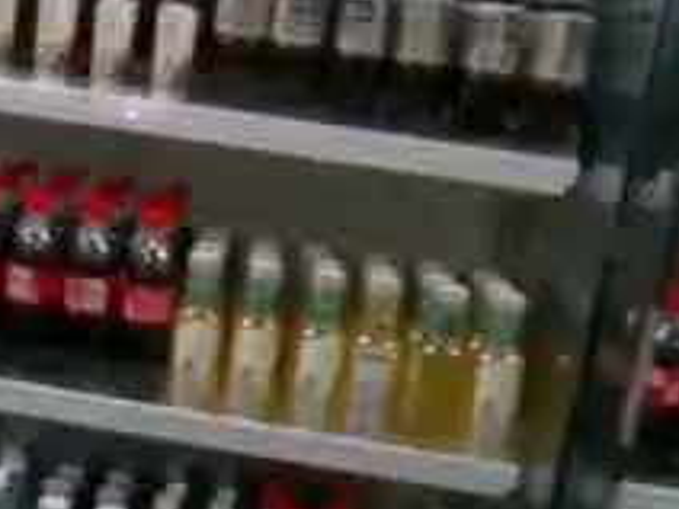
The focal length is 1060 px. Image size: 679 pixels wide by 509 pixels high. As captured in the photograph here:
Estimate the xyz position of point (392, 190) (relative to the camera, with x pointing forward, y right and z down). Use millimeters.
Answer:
(1619, 71, -91)

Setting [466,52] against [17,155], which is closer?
[466,52]

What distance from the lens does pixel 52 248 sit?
126.3 centimetres

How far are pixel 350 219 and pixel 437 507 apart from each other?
0.440 metres

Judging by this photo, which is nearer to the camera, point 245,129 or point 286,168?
point 245,129

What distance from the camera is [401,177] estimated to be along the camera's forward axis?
1618 millimetres

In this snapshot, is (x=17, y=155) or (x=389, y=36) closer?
(x=389, y=36)

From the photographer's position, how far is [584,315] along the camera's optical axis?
1.199 meters

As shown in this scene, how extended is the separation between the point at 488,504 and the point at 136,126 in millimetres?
669

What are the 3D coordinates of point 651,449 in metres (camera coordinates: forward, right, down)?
(1.328, 0.366, 0.236)

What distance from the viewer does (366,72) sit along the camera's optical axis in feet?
4.249

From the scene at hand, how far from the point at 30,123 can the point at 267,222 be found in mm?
383

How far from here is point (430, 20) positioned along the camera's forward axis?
1.277 metres

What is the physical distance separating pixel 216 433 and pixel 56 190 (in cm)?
36.2

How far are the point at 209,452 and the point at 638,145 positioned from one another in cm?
69.3

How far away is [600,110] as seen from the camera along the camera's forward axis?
1257 mm

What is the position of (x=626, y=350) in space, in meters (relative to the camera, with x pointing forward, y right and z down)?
(1.195, 0.299, 0.106)

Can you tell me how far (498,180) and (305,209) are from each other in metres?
0.402

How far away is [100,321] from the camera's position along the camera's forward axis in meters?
1.273

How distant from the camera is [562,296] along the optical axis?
1275 millimetres

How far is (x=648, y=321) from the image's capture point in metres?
1.193
